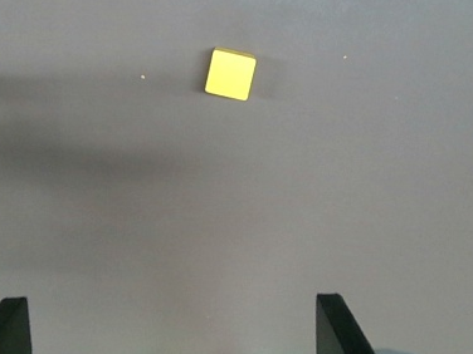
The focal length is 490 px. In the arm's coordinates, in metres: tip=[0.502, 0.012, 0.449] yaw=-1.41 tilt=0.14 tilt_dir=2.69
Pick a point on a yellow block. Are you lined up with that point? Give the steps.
Yellow block: pixel (232, 69)
Where the gripper would land: (222, 92)
Error right in the picture: about 0.013 m
Error up in the picture: about 0.033 m
Picture right, in the arm's axes = (cos(yaw), sin(yaw)) = (cos(-1.41), sin(-1.41)) = (0.160, -0.987)
Picture up, in the arm's axes = (-sin(yaw), cos(yaw)) = (0.987, 0.160)
Move = error right * picture right + error up * picture up = 0.013 * (0.160, -0.987) + 0.033 * (0.987, 0.160) = (0.035, -0.008) m
Goal = tip + move = (0.502, 0.012) + (0.035, -0.008) = (0.537, 0.004) m
Length of the move = sqrt(0.035^2 + (-0.008)^2) = 0.036 m
Lined up (within 0.02 m)? 0.036 >= 0.02, so no
